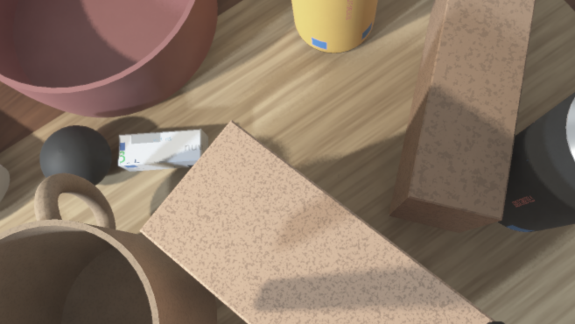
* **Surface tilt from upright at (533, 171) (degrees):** 0°
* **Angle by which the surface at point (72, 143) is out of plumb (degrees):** 68°
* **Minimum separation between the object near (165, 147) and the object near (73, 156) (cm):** 0.6cm
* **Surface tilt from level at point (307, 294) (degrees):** 0°
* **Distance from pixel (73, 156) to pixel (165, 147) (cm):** 5.1cm
